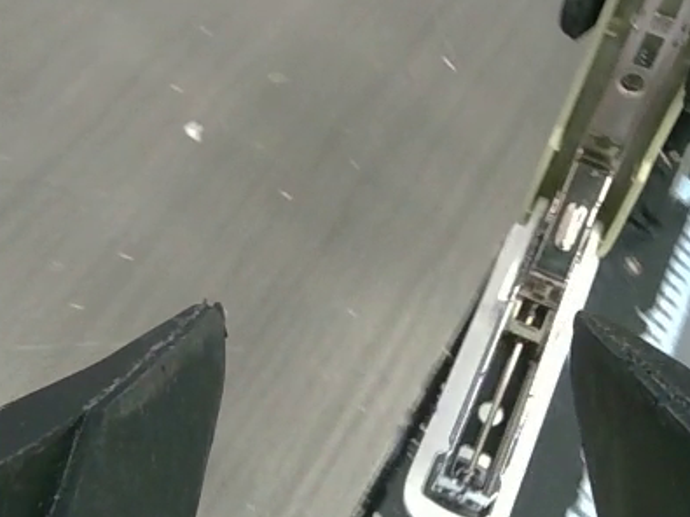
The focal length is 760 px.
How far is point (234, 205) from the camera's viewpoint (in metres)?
0.427

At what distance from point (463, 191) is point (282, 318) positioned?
149mm

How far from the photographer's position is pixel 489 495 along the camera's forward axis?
202 mm

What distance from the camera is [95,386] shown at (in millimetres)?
101

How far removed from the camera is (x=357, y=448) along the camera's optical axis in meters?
0.408

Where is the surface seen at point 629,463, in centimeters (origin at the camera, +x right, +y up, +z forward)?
(4.1, -2.9, 10.6)

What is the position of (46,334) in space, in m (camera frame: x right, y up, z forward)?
(-0.142, -0.036, 0.375)

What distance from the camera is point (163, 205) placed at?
1.356ft

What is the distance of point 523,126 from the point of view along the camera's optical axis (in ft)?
1.691

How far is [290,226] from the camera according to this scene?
1.425 ft

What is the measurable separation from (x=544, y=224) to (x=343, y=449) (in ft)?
0.759

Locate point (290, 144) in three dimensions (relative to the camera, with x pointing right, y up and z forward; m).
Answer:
(-0.031, 0.068, 0.450)

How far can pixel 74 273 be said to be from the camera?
38.8cm

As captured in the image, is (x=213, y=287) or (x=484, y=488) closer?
(x=484, y=488)

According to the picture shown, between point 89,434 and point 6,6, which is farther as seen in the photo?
point 6,6

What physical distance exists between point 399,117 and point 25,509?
42.9 cm

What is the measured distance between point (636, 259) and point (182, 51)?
327 mm

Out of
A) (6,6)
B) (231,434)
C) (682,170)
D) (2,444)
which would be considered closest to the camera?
(2,444)

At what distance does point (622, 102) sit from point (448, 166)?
29.2 cm

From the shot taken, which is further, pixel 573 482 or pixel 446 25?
pixel 446 25

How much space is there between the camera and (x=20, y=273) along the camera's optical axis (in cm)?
37.9

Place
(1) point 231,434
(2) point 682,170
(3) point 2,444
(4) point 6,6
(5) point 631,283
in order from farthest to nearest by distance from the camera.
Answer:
(2) point 682,170 → (5) point 631,283 → (4) point 6,6 → (1) point 231,434 → (3) point 2,444

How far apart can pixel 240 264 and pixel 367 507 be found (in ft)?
0.477
